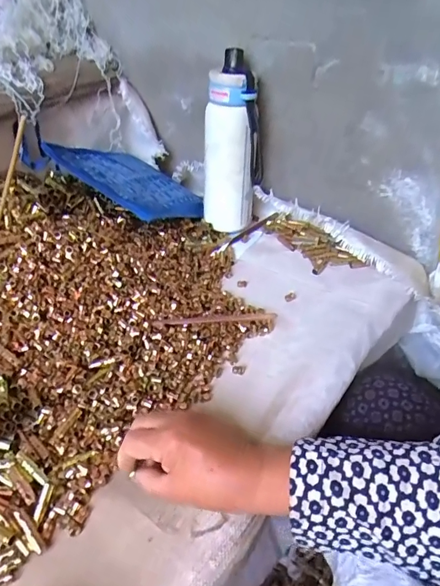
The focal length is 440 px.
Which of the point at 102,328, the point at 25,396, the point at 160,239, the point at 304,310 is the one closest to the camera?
the point at 25,396

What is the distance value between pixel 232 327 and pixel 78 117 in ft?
1.323

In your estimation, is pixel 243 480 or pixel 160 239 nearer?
pixel 243 480

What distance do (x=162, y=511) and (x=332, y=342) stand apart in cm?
24.5

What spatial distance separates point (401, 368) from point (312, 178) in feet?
1.141

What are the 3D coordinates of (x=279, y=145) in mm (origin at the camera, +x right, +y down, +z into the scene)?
(83, -207, 613)

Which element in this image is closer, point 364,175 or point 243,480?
point 243,480

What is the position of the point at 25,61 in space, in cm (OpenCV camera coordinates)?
(-25.9, -30.9, 58.3)

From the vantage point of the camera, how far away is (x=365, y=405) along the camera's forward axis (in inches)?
18.20

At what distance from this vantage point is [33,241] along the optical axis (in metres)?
0.507

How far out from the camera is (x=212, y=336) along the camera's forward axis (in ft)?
1.629

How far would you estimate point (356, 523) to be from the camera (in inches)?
12.58

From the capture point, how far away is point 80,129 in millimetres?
664

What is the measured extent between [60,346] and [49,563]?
0.662 ft

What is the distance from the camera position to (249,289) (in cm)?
57.6

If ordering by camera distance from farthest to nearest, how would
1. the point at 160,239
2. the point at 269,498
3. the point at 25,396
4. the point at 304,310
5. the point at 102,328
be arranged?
the point at 160,239
the point at 304,310
the point at 102,328
the point at 25,396
the point at 269,498

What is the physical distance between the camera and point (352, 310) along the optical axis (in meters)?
0.509

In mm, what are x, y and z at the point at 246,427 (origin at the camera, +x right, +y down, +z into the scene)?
(25, 127, 410)

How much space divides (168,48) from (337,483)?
0.571 metres

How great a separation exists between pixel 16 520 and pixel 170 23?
1.882 feet

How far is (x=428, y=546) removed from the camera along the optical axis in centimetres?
30.9

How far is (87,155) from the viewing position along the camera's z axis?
65.8 cm

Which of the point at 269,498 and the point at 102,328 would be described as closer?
the point at 269,498
